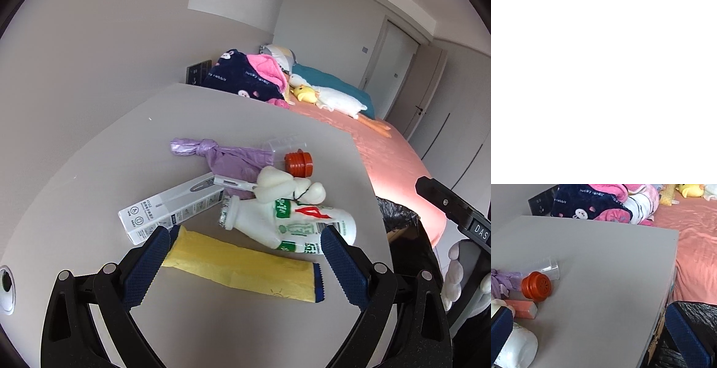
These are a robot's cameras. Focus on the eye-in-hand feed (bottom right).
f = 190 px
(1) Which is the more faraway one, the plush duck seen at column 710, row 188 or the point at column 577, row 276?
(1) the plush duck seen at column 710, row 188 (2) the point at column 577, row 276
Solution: (1)
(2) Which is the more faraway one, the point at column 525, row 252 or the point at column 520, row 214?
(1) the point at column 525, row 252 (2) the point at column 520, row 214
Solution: (2)
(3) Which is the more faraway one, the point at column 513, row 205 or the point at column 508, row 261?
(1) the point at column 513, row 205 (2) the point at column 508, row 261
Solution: (1)
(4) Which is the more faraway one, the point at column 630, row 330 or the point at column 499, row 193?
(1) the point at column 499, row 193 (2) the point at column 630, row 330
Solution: (1)
